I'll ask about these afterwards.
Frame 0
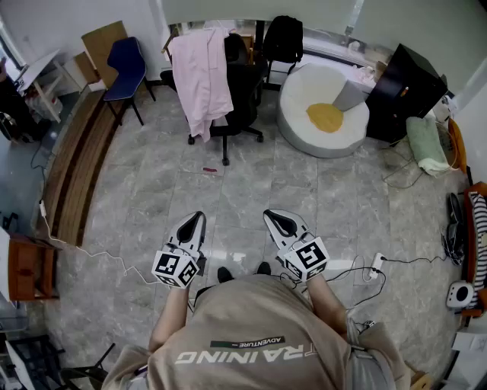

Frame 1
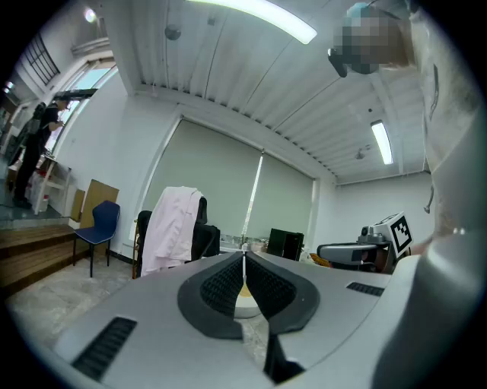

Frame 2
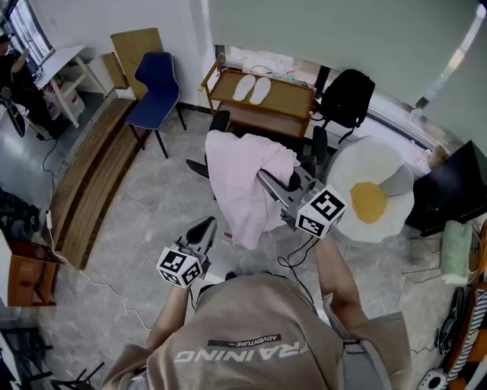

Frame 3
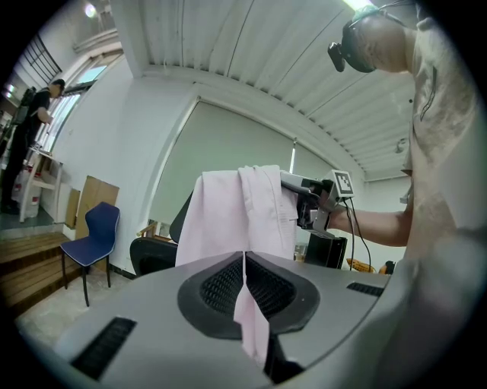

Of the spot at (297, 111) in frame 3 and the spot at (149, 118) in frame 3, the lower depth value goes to the spot at (149, 118) in frame 3.
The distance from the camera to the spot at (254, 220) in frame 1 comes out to 216 centimeters.
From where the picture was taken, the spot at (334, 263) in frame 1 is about 15 centimeters away.
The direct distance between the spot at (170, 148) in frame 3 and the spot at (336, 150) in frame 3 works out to 293 centimeters.
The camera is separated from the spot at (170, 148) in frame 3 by 122 centimeters.
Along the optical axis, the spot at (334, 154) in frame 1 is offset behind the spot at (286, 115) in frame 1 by 46 centimeters.
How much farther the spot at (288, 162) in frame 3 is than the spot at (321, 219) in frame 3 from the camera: 158 centimeters.
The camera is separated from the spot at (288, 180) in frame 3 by 23 centimeters.
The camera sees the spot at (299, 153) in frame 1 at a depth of 243 centimeters.
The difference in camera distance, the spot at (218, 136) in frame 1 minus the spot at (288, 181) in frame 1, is -55 centimeters.
